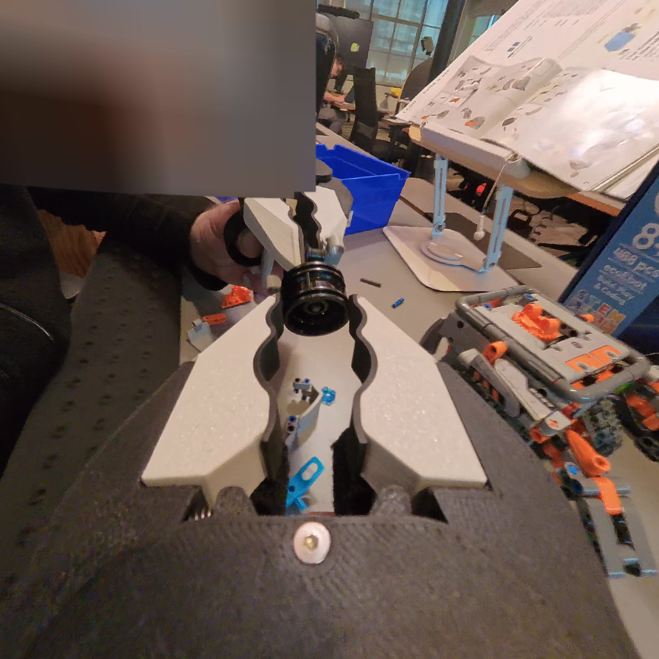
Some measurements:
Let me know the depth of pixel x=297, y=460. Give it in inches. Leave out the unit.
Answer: 9.4
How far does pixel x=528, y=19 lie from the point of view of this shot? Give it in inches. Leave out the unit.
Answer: 19.4
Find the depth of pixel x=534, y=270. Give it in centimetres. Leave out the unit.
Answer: 56.9
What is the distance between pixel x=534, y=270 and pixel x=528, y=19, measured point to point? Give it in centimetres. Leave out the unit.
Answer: 38.4
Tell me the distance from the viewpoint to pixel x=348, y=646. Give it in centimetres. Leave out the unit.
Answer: 4.0
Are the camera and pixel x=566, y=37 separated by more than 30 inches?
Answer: No
